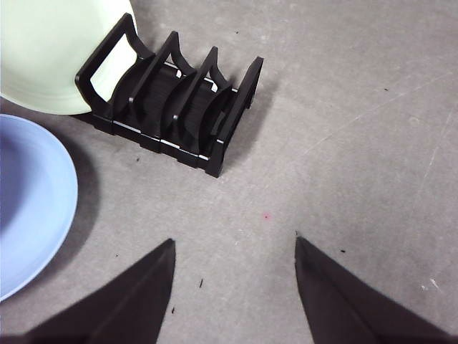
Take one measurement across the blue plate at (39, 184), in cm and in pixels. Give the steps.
Physical span ≈ 15.0 cm
Edges: (38, 125), (38, 273)
Apparent span = 273 − 125 = 148 px
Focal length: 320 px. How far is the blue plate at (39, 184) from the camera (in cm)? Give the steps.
Depth = focal length × physical span ÷ apparent span = 320 × 15.0 ÷ 148 = 32.4 cm
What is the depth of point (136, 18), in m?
0.453
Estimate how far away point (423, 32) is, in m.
0.512
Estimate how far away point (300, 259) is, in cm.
10.9
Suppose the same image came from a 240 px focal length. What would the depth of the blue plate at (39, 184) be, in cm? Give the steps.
Depth = focal length × physical span ÷ apparent span = 240 × 15.0 ÷ 148 = 24.3 cm
